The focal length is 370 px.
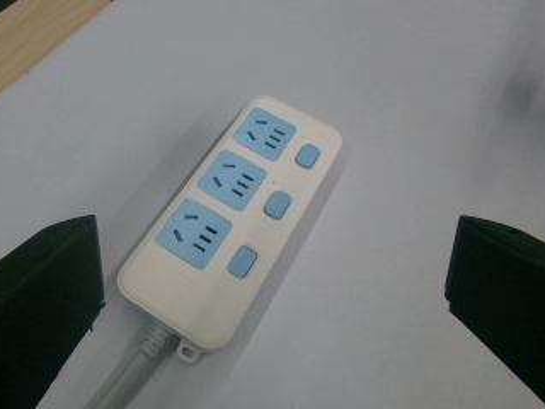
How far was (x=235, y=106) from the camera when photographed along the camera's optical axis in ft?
0.96

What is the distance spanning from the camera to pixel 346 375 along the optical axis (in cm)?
22.1

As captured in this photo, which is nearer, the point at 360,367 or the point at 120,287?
the point at 120,287

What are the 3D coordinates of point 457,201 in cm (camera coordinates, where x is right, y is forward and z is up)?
(13.6, 28.5, 0.2)

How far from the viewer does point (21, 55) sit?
31.0 cm

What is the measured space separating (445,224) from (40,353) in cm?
26.9

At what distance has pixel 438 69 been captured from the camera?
0.34 metres

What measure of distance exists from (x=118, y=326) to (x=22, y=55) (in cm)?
26.4

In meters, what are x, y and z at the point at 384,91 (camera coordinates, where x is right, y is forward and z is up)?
(0.094, 0.323, 0.096)

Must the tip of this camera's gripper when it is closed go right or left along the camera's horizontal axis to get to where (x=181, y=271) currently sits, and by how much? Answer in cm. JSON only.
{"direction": "left", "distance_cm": 5.0}

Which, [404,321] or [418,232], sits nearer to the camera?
[404,321]

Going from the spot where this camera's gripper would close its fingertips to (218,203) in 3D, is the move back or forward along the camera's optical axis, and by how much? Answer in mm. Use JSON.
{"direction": "forward", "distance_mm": 108}

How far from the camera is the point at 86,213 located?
238 mm

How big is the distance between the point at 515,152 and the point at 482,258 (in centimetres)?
28.0

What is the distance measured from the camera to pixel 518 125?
0.33 metres

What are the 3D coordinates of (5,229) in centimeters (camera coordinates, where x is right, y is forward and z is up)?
(-17.4, 22.5, -1.6)

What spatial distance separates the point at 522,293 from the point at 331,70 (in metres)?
0.28

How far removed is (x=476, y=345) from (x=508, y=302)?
19.4 centimetres

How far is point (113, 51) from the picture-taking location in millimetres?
301

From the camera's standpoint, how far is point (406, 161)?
29.4 centimetres

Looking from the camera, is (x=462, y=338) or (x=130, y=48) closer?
(x=462, y=338)

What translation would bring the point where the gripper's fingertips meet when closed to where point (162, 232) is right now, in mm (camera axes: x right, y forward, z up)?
(-63, 95, -9)

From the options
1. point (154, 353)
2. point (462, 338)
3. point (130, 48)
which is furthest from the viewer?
point (130, 48)

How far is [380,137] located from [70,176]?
0.23 m

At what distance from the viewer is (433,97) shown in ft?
1.07

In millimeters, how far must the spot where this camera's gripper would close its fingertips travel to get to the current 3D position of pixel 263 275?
100

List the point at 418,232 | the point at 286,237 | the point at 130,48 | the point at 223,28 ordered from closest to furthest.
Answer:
the point at 286,237 → the point at 418,232 → the point at 130,48 → the point at 223,28
